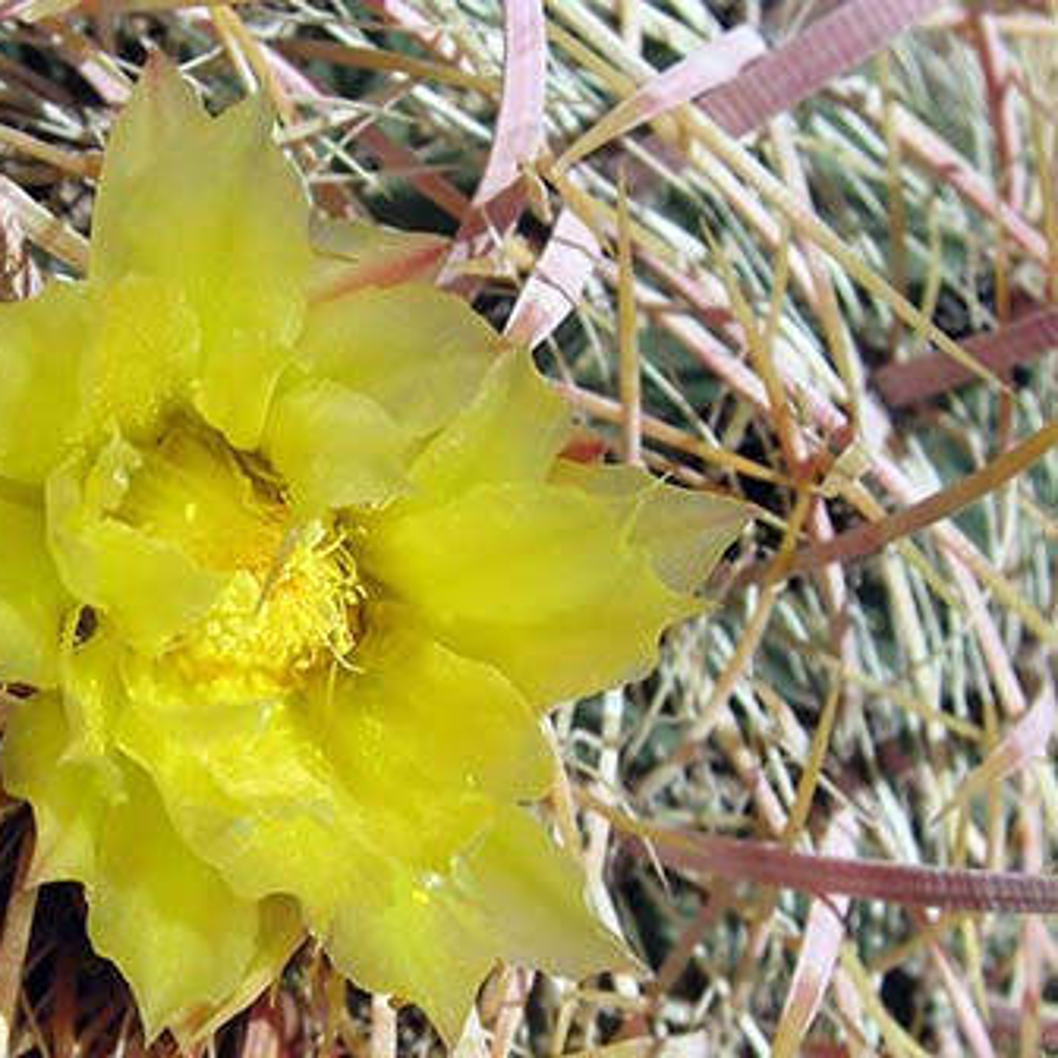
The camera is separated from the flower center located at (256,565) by 22.7 centimetres.
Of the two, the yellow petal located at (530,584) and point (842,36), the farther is point (842,36).
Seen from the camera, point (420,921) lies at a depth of 21.7 centimetres.
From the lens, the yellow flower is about 22.7 centimetres away.
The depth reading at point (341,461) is 21.4 centimetres.
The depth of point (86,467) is 21.6 centimetres.
